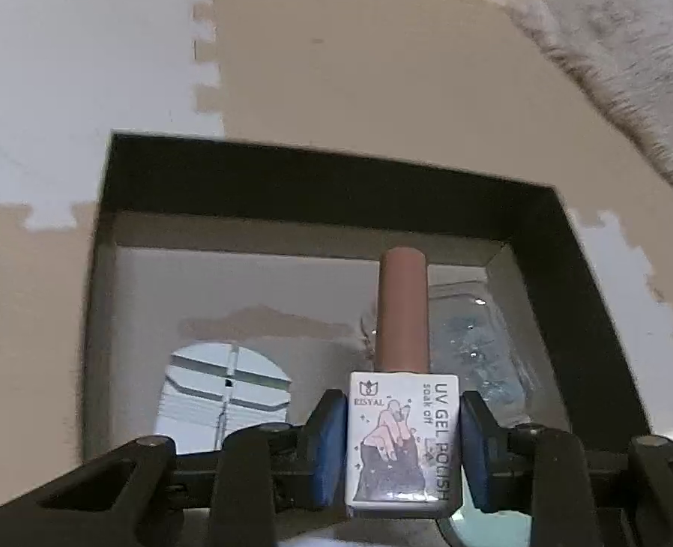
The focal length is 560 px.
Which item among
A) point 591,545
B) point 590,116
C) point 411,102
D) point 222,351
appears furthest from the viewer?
point 590,116

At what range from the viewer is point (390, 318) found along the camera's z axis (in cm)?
15.6

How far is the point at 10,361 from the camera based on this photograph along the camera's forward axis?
19.9 cm

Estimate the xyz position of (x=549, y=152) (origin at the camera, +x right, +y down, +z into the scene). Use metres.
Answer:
(0.162, -0.094, 0.399)

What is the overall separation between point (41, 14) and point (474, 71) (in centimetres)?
33.7

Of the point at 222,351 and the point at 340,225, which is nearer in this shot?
the point at 222,351

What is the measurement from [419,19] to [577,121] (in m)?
0.17

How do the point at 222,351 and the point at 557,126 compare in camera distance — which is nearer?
the point at 222,351

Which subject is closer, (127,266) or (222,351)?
(222,351)

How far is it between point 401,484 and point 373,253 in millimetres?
160

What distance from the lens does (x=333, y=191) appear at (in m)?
0.24

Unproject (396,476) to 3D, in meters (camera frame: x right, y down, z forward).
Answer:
(0.013, 0.048, 0.126)

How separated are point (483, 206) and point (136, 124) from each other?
0.622ft

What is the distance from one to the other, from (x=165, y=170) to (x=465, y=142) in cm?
22.7

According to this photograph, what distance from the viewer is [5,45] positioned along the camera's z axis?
0.29m

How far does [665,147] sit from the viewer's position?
42.6cm

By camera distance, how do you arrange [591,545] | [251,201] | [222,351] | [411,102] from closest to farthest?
1. [591,545]
2. [222,351]
3. [251,201]
4. [411,102]

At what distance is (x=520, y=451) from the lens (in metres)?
0.10

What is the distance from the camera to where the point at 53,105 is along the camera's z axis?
0.28 m

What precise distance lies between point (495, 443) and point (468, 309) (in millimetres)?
171

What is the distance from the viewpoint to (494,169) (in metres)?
0.36

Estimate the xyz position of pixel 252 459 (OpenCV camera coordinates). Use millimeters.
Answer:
(-15, 32, 93)

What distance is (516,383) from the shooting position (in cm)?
26.0
